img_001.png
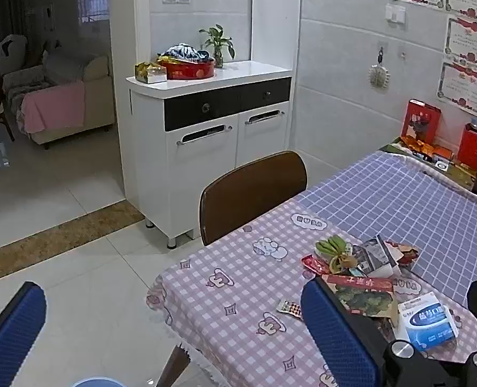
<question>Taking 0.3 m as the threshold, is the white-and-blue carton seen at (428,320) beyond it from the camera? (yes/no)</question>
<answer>yes</answer>
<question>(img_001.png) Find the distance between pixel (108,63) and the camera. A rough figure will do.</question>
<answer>2.7 m from the camera.</answer>
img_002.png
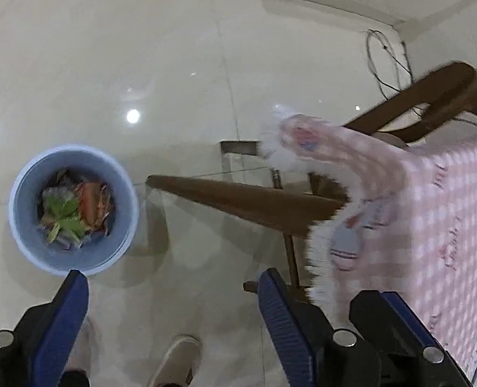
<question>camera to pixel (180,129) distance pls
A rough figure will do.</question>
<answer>The camera is 0.9 m from pixel (180,129).</answer>
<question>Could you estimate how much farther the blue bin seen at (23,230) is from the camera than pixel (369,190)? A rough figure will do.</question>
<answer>Looks like 0.2 m.</answer>
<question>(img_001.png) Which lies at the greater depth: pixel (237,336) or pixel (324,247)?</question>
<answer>My answer is pixel (324,247).</answer>
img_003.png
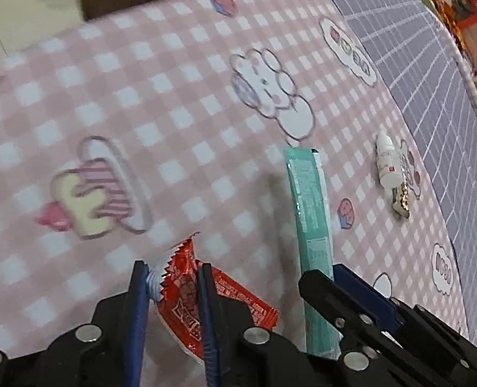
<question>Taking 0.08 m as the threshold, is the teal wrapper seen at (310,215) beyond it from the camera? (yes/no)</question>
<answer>yes</answer>
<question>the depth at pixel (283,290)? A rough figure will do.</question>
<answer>Approximately 0.2 m.</answer>
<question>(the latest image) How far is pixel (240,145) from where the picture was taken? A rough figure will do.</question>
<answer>Approximately 0.2 m.</answer>
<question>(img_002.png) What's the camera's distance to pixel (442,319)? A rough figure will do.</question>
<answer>It's 0.3 m away.</answer>
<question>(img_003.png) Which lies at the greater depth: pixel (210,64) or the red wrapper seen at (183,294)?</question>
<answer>The more distant is pixel (210,64).</answer>
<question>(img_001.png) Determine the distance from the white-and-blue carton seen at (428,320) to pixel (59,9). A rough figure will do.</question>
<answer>Somewhere around 4.4 m.</answer>
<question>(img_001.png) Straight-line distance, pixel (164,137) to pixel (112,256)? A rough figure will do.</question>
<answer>My estimate is 0.7 m.</answer>
